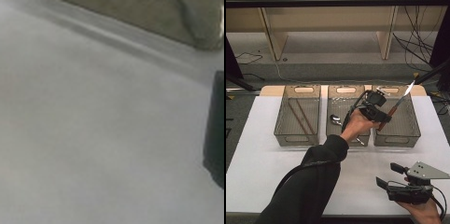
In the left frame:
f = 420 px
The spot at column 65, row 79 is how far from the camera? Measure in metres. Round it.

0.26 metres

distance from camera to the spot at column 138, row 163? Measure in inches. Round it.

9 inches

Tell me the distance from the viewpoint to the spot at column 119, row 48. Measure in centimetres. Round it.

28 centimetres

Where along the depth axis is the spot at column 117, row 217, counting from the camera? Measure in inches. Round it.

8 inches

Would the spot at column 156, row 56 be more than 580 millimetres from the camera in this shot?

no

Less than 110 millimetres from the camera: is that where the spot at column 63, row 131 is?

no

